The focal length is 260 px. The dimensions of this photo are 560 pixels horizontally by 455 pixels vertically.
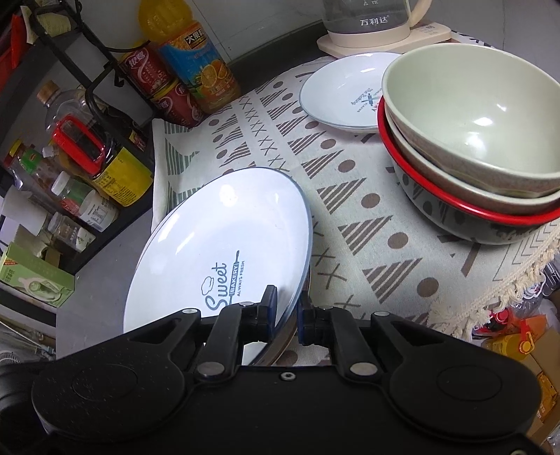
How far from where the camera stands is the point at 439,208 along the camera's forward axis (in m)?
0.144

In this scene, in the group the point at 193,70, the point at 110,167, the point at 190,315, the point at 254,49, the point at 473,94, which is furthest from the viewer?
the point at 254,49

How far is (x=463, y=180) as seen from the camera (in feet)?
0.343

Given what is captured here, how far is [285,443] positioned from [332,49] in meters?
0.453

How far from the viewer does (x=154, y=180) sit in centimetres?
30.2

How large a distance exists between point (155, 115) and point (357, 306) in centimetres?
43.3

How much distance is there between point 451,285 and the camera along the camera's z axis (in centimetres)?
16.1

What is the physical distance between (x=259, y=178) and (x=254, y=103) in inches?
9.12

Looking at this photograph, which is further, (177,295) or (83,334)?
(83,334)

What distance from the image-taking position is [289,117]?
1.039ft

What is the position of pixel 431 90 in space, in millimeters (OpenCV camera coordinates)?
(112, -109, 158)

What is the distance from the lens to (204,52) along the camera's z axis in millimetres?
312

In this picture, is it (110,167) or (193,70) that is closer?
(110,167)

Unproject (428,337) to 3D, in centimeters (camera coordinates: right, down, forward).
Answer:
(4.5, 3.4, 6.9)

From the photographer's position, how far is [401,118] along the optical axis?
11.6 cm

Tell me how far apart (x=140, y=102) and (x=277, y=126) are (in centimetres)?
28.1

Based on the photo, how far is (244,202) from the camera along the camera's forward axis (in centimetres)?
20.6

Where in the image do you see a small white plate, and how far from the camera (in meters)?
(346, 94), 0.289 meters
